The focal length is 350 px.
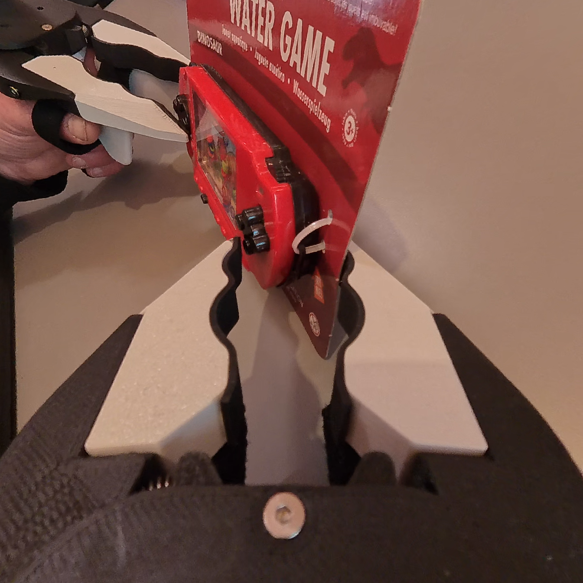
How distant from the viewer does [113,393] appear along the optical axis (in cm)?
7.2

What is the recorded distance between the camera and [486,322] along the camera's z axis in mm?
153

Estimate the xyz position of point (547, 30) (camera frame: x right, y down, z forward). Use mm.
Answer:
(155, -159, 205)

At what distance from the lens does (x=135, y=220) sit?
0.963 feet

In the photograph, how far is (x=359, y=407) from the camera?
0.07 meters

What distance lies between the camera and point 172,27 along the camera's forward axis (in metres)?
0.45

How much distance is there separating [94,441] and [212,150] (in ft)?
0.47

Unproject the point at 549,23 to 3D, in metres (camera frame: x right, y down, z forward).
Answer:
(0.157, -0.165, 0.206)

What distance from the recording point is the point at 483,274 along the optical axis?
0.16m

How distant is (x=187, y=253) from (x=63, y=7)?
0.613 feet

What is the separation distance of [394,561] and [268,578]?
0.054 ft

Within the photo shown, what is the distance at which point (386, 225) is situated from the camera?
0.634ft

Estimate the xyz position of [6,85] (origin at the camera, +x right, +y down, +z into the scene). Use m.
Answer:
(-0.168, -0.122, 0.198)

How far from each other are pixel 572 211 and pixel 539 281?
38 millimetres

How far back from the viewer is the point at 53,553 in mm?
47

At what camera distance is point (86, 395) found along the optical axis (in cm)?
7.1

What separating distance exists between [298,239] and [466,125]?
0.14 m
